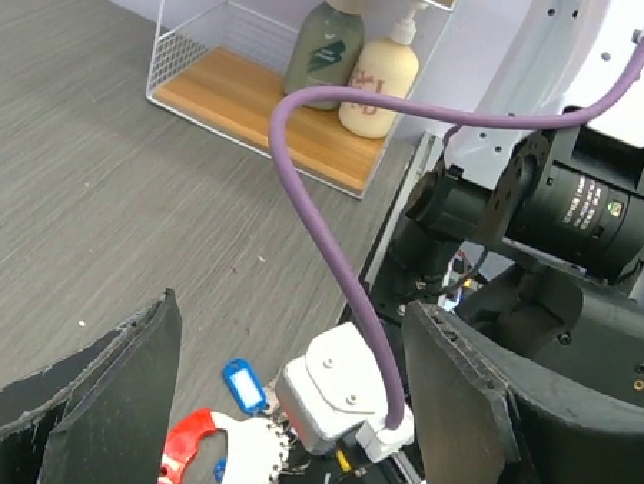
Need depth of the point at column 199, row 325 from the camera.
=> 0.488 metres
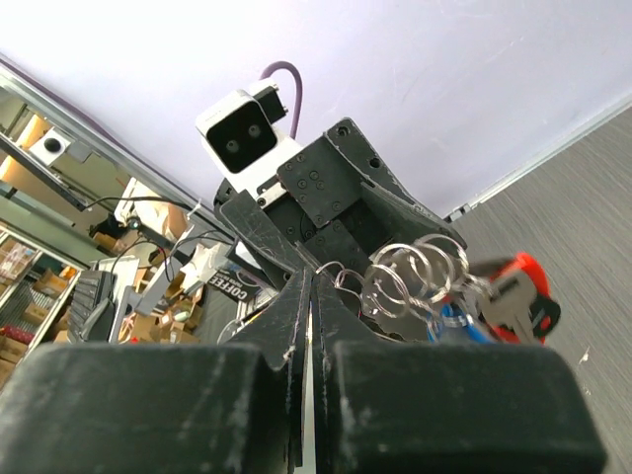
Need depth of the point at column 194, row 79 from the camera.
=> 0.600 metres
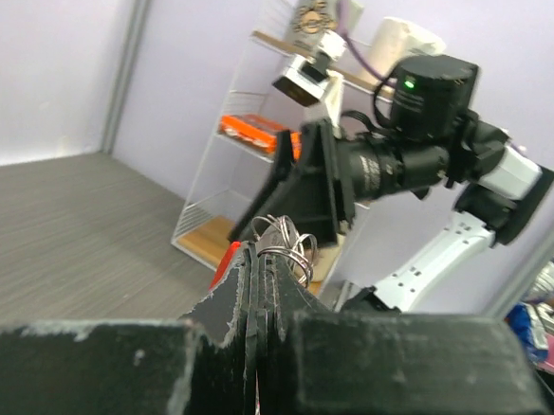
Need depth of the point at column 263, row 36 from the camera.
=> 0.584 metres
